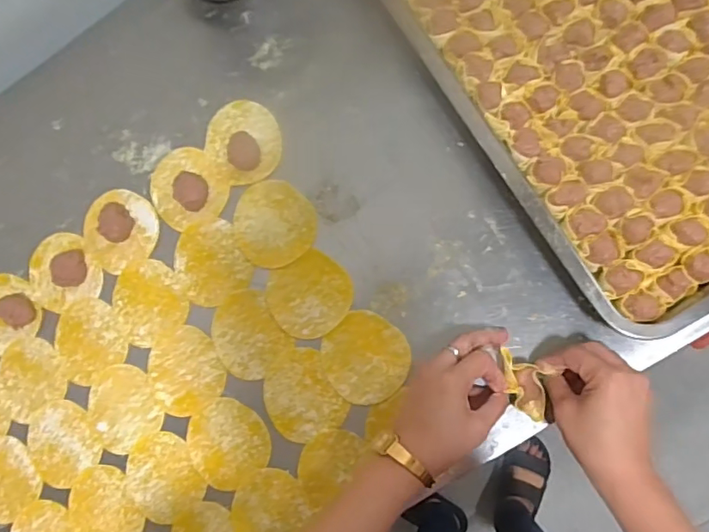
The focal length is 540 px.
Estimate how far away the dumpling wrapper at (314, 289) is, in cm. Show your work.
Edges: (273, 317), (349, 275)
Real size ≈ 8.4 cm
Apparent size = √((349 - 273)² + (317 - 275)²) = 87 px
Depth = focal length · real size / apparent size = 540 · 8.4 / 87 = 52.1 cm
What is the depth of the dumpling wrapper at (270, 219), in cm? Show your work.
Edges: (274, 179), (274, 269)
Real size ≈ 8.8 cm
Apparent size = 269 - 179 = 90 px
Depth = focal length · real size / apparent size = 540 · 8.8 / 90 = 52.8 cm
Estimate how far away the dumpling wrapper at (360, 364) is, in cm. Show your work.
Edges: (336, 327), (398, 389)
Real size ≈ 8.3 cm
Apparent size = √((398 - 336)² + (389 - 327)²) = 88 px
Depth = focal length · real size / apparent size = 540 · 8.3 / 88 = 50.9 cm
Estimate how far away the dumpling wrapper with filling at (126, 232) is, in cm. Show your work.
Edges: (118, 189), (118, 275)
Real size ≈ 8.8 cm
Apparent size = 275 - 189 = 86 px
Depth = focal length · real size / apparent size = 540 · 8.8 / 86 = 55.3 cm
